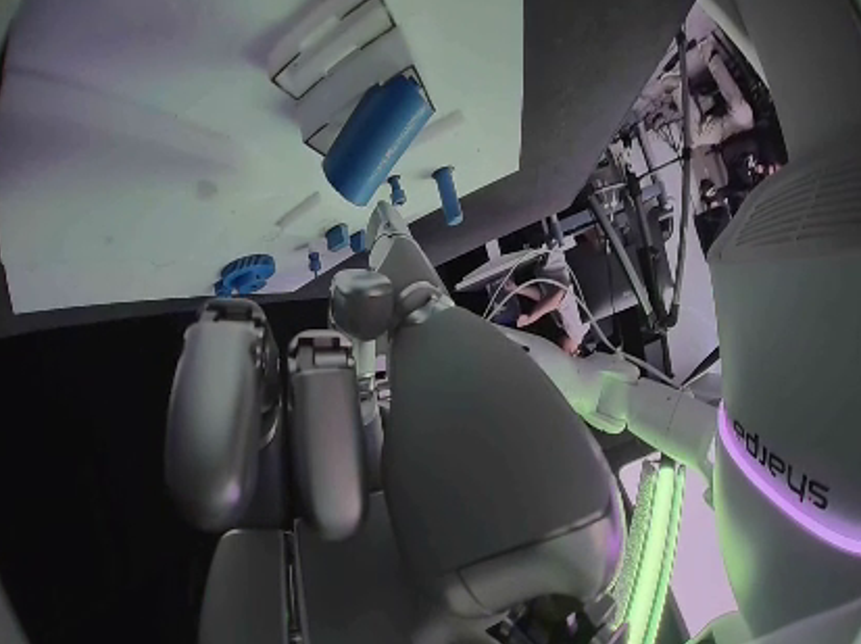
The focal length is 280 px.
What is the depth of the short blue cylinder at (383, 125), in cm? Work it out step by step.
Real span ≈ 5.8 cm
Edges: (338, 190), (414, 81)
Apparent span = sqrt((414 - 338)^2 + (190 - 81)^2) = 133 px
Distance from the camera = focal length * real span / apparent span = 280 * 5.8 / 133 = 12.2 cm
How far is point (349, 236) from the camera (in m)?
0.310
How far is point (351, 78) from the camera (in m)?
0.109
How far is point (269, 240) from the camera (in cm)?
24.6
